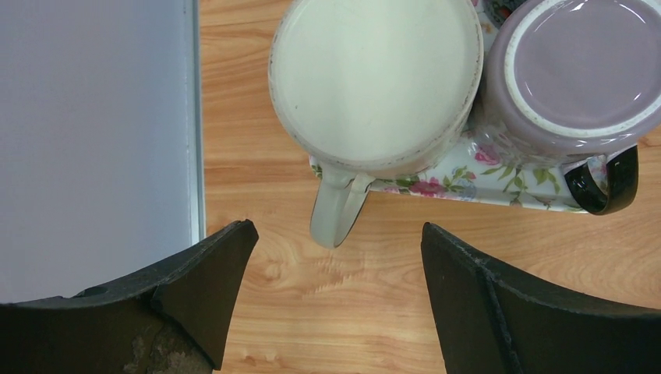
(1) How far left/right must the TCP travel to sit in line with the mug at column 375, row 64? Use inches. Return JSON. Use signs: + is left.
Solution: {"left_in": -0.7}
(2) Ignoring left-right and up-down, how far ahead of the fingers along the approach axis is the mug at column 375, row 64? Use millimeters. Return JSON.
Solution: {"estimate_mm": 60}
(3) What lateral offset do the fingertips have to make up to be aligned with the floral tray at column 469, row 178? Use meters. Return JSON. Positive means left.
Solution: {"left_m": -0.098}
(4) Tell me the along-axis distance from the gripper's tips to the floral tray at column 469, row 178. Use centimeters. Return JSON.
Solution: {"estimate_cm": 8.1}
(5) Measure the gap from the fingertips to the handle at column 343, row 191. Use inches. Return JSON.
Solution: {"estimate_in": 1.2}
